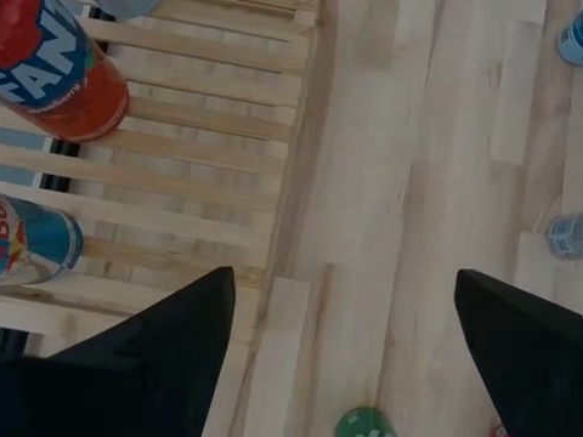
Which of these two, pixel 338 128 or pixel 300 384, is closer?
pixel 300 384

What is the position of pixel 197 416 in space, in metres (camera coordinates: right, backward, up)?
(-0.019, -0.082, -0.041)

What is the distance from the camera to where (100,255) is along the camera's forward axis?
28.4 cm

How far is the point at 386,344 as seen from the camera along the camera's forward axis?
1.413ft

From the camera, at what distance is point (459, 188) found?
0.452 m

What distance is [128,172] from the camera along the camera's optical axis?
0.291 meters

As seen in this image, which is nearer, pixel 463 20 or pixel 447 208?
pixel 447 208

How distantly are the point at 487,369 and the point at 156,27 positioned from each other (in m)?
0.325

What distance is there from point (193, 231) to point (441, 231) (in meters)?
0.293

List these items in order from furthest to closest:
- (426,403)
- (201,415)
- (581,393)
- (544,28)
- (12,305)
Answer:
(544,28) > (426,403) > (12,305) > (201,415) > (581,393)

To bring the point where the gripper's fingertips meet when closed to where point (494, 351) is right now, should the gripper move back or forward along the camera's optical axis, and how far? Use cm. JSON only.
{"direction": "back", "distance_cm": 2.2}

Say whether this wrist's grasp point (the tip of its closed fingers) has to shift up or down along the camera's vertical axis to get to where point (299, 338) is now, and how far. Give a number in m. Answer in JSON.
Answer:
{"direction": "down", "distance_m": 0.112}

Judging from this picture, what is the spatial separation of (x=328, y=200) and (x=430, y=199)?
0.120 metres

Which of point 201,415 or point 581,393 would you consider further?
point 201,415

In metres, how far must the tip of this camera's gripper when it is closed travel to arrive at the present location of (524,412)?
0.048

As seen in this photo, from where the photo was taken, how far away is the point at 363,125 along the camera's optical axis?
46.6cm

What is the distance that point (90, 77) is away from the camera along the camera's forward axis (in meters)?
0.243

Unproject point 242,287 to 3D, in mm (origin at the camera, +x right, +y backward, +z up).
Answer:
(-34, -278, -48)

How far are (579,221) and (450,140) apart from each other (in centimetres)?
16.5

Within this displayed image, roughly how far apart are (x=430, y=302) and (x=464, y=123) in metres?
0.220

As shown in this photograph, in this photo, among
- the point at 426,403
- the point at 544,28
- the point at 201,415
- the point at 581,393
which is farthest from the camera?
the point at 544,28

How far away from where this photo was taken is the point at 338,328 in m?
0.435

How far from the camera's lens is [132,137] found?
294 millimetres

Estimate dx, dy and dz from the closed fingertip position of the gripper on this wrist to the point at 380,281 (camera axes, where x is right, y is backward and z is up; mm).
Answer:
(84, -332, -51)

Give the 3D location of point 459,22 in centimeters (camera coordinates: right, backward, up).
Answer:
(21.2, -48.1, 24.8)

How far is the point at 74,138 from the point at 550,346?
297 millimetres

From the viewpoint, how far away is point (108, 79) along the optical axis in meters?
0.263
